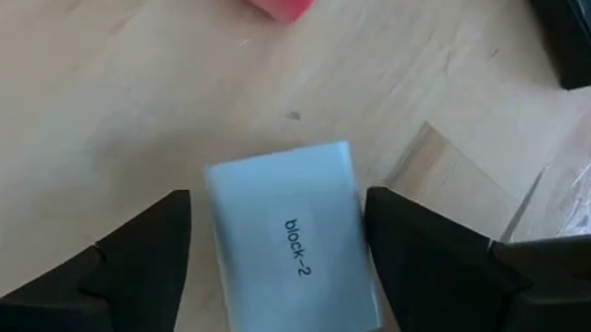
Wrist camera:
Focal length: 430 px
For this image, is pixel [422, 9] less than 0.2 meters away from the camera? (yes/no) yes
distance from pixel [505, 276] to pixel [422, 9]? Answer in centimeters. about 10.2 centimeters
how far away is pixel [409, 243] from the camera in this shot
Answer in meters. about 0.086 meters
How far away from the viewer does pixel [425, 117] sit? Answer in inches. about 5.5 inches
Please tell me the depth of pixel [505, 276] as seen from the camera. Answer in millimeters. about 66 millimeters
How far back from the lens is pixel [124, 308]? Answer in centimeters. about 6.3 centimeters
